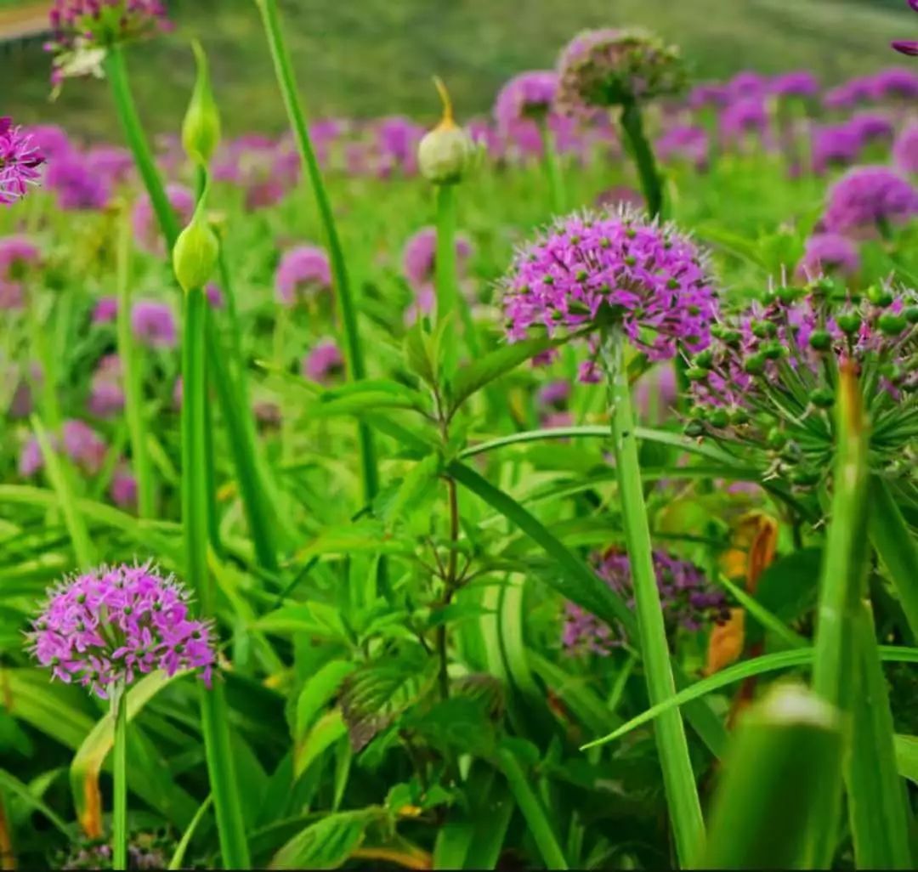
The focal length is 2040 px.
the green seed pod at (201, 115) width - 11 millimeters.
the spherical flower head at (612, 282) max extent - 55 millimeters.
the flower stem at (652, 610) depth - 492 millimeters.
the thick green stem at (200, 573)_width - 7 millimeters.
